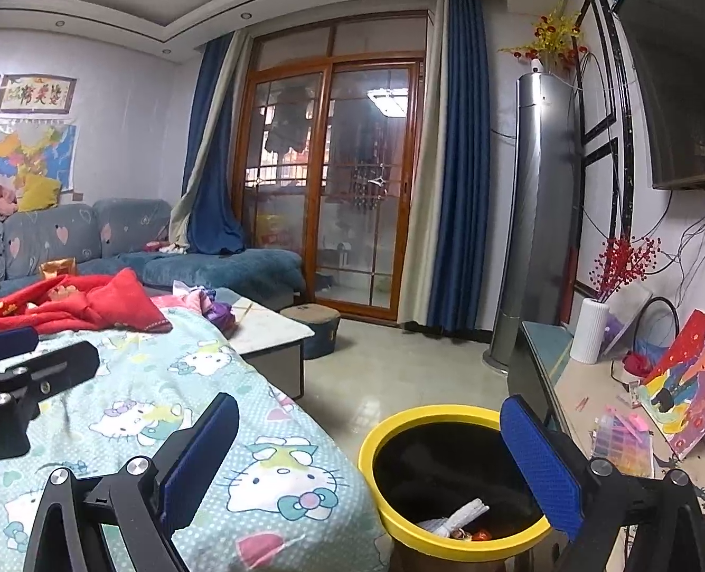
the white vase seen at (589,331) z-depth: 0.8 m
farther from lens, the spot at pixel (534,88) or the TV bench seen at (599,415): the spot at pixel (534,88)
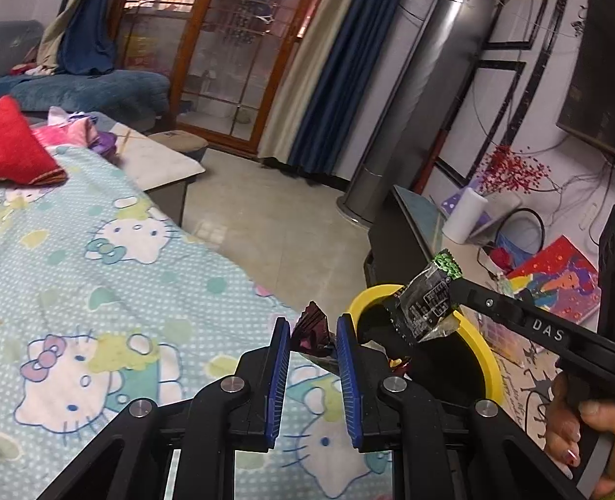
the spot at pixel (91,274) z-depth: 0.2 m
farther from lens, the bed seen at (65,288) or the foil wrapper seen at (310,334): the bed
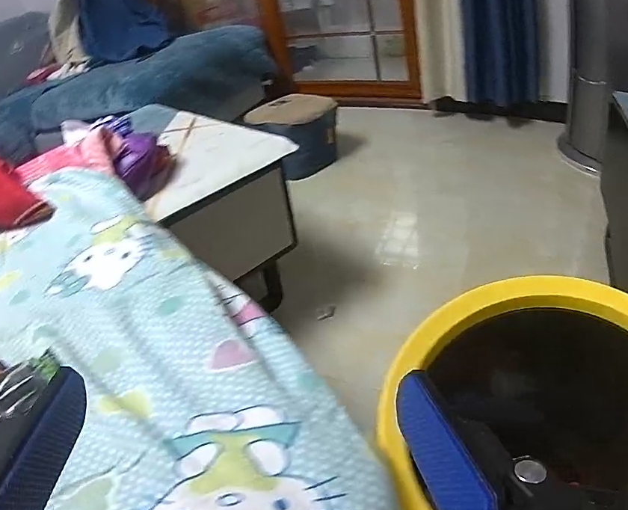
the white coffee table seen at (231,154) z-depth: 0.9 m
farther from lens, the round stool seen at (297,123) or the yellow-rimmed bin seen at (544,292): the round stool
